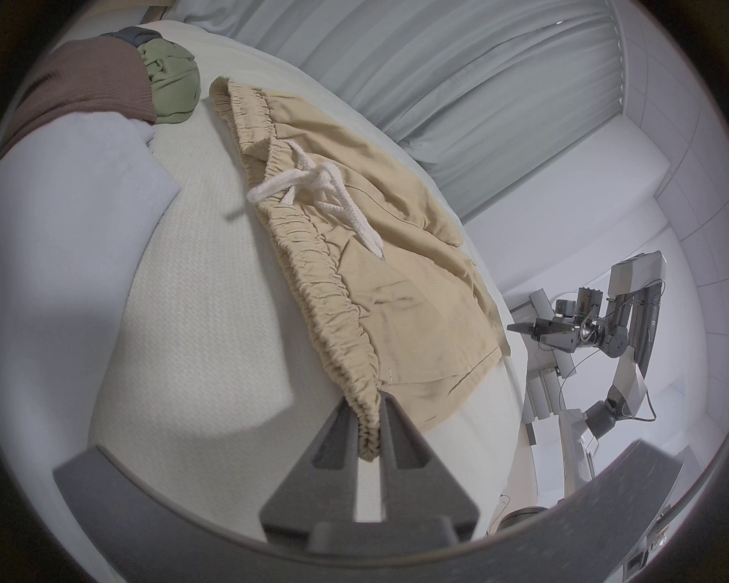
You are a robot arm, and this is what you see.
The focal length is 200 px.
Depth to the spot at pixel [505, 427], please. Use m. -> 0.240 m
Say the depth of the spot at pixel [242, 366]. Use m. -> 0.068 m
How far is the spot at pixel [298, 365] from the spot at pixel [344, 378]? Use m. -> 0.023 m
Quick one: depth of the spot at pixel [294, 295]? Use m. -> 0.095 m
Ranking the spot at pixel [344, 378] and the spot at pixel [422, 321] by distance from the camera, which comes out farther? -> the spot at pixel [422, 321]
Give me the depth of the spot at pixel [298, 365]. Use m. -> 0.086 m
